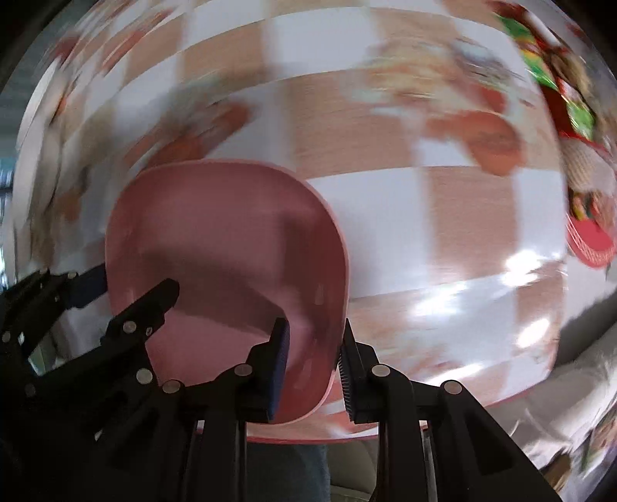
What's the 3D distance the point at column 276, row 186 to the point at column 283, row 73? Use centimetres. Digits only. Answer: 9.9
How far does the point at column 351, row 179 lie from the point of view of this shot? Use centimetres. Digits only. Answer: 13.9
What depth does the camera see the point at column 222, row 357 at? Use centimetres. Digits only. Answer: 14.3
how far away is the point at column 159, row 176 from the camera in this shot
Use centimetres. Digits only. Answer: 10.8
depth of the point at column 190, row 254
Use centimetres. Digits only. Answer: 13.5
